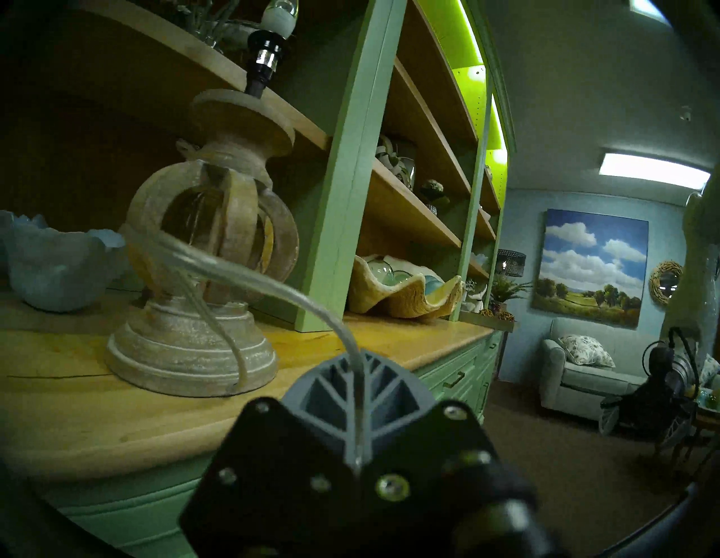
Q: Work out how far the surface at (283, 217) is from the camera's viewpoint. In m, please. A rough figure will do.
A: 0.23 m.
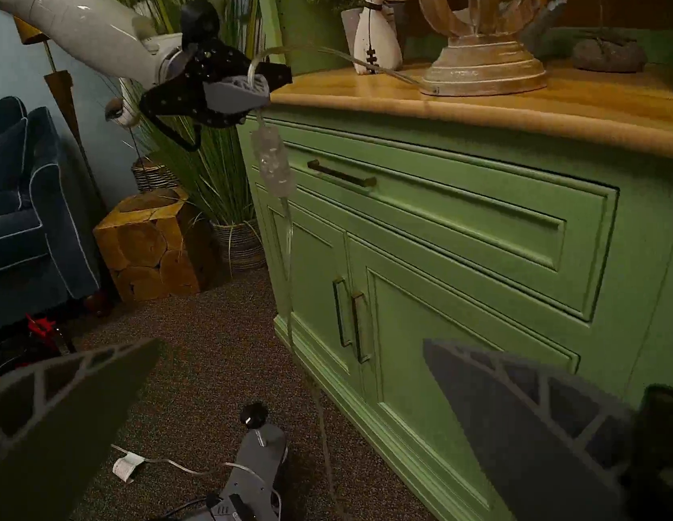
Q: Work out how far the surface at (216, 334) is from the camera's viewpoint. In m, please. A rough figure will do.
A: 1.33 m.
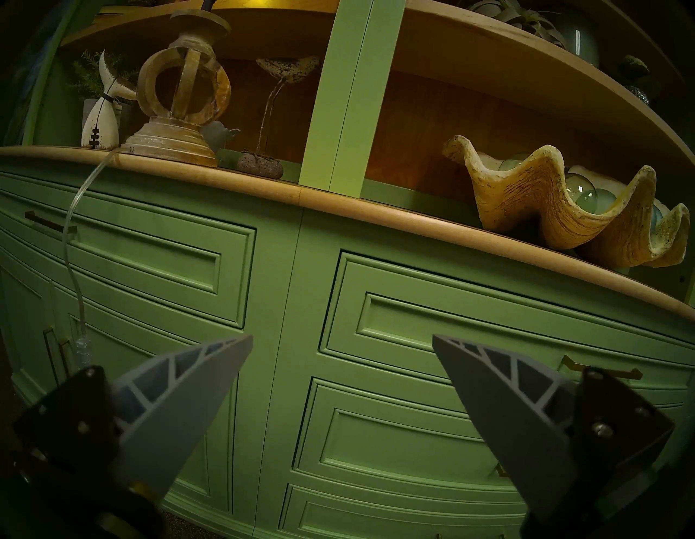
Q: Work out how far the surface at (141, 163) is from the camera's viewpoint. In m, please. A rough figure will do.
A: 0.28 m.
